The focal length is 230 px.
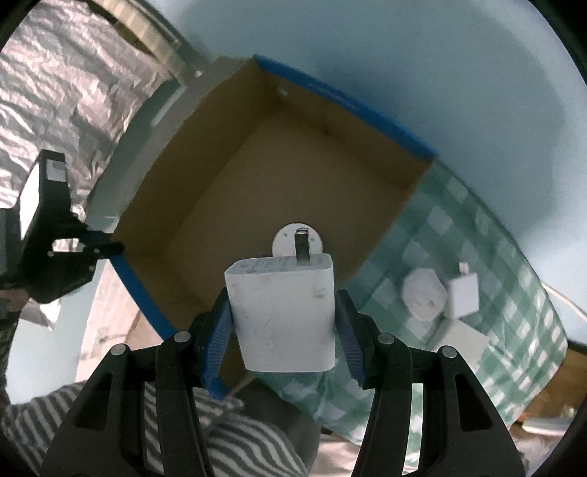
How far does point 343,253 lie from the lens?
27.5cm

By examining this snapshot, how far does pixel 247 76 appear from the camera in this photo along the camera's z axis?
22.6cm

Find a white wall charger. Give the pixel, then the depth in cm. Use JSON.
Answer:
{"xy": [284, 311], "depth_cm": 10.4}

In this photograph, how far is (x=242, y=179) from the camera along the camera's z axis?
311 millimetres

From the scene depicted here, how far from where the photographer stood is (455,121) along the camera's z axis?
0.163 metres

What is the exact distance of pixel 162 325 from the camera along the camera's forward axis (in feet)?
0.704

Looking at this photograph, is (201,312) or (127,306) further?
(127,306)

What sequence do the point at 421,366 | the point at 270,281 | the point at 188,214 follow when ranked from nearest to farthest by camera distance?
the point at 421,366, the point at 270,281, the point at 188,214

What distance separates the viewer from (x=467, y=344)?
20.3cm

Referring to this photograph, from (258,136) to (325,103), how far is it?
13.0 centimetres

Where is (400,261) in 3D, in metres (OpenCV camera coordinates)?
(0.144, 0.029, 0.261)

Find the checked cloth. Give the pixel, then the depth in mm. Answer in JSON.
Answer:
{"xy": [477, 257], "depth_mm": 234}

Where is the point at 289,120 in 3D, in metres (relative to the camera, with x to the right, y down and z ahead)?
(0.004, -0.174, 0.305)

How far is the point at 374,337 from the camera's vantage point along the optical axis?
3.01 inches

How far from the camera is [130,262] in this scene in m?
0.254

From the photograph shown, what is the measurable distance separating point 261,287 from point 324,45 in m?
0.276

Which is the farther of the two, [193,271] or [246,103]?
[193,271]

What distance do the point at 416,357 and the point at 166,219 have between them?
32.4cm

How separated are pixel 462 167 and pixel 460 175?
0.064ft

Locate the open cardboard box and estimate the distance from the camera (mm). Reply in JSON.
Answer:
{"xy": [220, 206], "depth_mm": 315}
